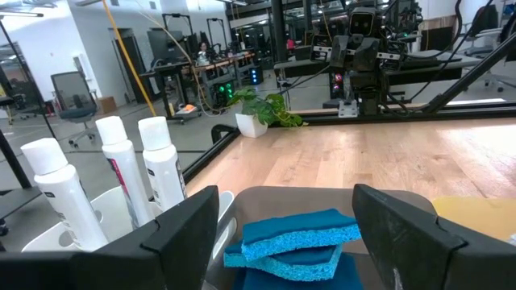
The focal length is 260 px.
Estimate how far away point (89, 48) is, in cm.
528.0
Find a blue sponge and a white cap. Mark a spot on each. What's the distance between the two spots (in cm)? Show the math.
Blue sponge: pixel (319, 229), depth ≈ 22.5 cm
White cap: pixel (42, 151), depth ≈ 23.4 cm
Offset in the image plane ≈ 25.7 cm
Depth offset = 23.4 − 22.5 = 0.9 cm
Straight-line distance = √(offset in the image plane² + depth offset²) = √(25.7² + 0.9²) = 25.7 cm
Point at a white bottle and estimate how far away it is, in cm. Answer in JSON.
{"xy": [56, 178], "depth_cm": 23.6}
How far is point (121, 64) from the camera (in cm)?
579.5
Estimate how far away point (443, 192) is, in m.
0.379
